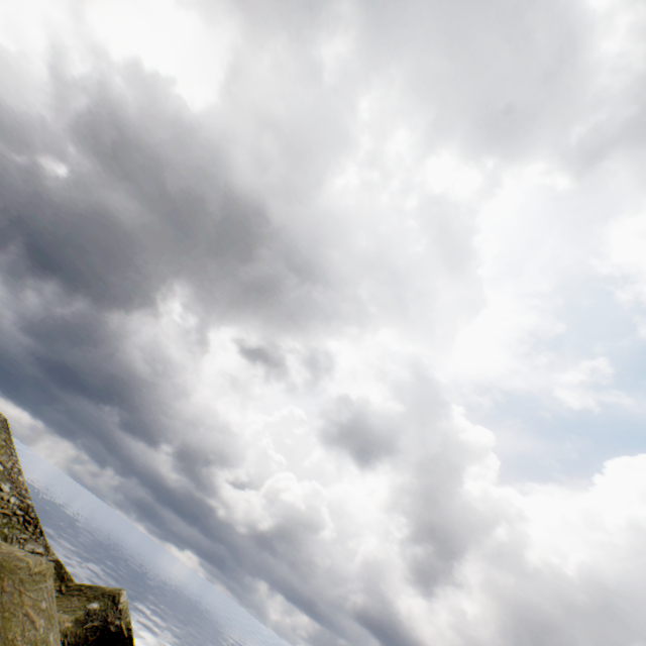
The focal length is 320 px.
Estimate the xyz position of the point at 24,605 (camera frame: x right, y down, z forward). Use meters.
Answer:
(-13.84, 13.09, 14.98)

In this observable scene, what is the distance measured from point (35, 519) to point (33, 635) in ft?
98.9

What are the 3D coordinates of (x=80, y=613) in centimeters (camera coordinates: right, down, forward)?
(-2123, 2538, 2825)

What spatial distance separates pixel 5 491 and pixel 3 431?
10.4 meters

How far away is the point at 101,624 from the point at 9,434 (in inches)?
1144

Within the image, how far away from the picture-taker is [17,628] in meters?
14.2

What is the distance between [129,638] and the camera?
29.8m

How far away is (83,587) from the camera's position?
31969 millimetres

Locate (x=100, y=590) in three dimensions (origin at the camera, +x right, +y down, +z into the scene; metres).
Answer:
(-21.83, 26.29, 31.69)

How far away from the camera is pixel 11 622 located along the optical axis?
46.3ft

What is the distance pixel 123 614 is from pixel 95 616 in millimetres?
2771

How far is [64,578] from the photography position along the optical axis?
3247 cm

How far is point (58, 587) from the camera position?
31.3 m

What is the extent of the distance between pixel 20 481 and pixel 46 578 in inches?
1252

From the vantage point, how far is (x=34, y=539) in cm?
3447

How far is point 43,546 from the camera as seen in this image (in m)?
34.5

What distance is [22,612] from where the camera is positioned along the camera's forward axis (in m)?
14.7

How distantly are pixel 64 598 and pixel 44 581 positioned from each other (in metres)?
20.7
